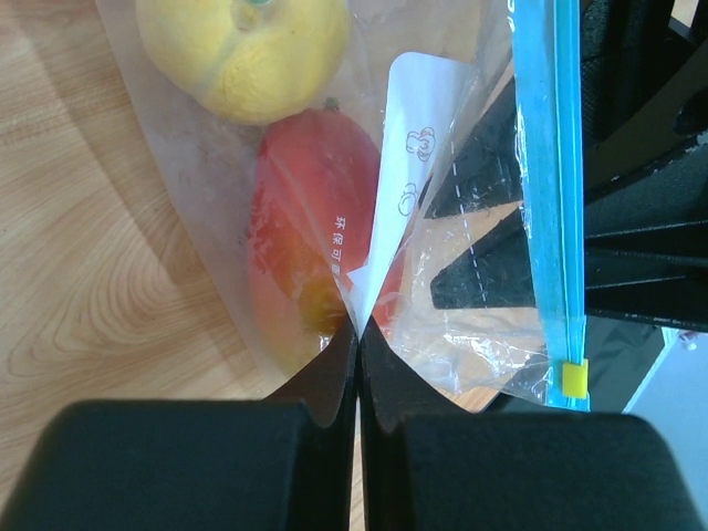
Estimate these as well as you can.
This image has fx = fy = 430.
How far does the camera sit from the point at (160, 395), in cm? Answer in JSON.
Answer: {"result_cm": 16.1}
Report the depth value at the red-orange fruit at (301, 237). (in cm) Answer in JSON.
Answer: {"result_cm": 13.5}
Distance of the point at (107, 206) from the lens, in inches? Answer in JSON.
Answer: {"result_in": 5.8}
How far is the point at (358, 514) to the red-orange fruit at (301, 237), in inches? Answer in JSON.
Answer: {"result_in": 3.1}
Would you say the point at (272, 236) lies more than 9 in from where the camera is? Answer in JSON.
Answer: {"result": false}
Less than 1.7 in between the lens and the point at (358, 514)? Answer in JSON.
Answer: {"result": false}
